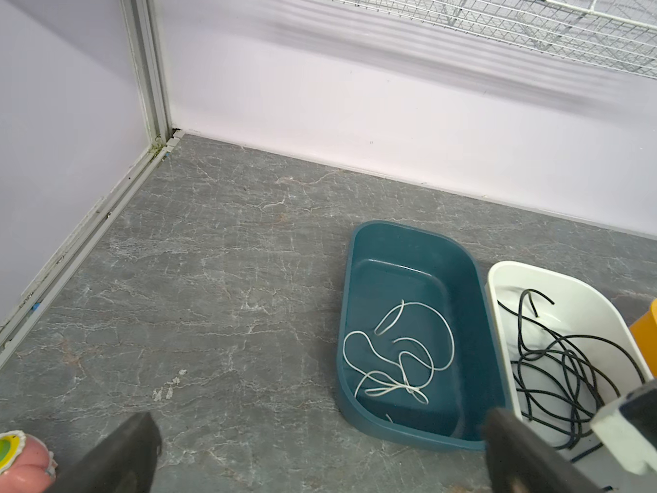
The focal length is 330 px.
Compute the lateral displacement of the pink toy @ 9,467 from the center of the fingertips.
Left: 20.7 centimeters.

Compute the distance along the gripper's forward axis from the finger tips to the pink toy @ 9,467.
7.9 centimeters.

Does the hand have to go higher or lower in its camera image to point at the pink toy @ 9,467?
Down.

